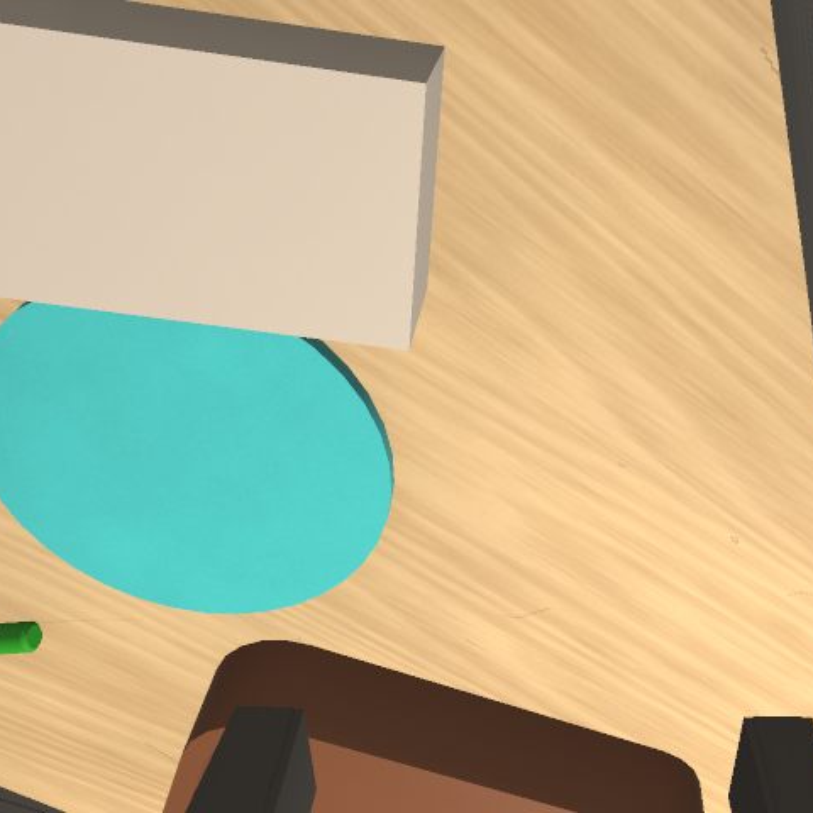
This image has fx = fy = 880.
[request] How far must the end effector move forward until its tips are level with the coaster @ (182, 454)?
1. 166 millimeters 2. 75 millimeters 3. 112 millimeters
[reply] 2
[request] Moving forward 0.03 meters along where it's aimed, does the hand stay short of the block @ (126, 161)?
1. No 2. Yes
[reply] 2
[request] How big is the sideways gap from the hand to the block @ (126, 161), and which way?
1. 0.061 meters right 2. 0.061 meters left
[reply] 2
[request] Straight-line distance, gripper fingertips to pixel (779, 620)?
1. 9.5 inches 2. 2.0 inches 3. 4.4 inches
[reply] 3
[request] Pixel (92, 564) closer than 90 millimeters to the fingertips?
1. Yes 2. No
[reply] 2
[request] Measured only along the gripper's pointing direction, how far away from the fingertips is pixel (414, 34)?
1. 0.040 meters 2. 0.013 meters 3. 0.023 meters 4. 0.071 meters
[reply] 4
